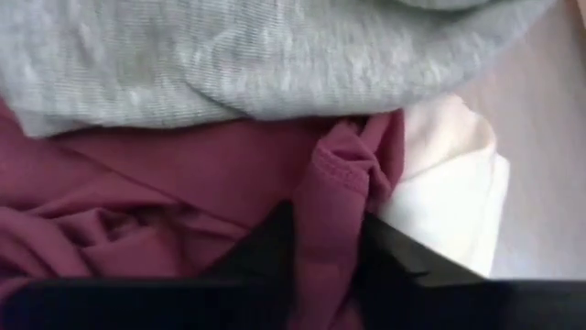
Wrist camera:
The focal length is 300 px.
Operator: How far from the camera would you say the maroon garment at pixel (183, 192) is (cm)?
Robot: 9.7
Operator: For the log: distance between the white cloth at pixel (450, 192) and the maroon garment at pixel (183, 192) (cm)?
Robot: 8.8
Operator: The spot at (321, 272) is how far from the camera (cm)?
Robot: 8.7
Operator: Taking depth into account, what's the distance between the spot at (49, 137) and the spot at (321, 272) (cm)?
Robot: 9.5
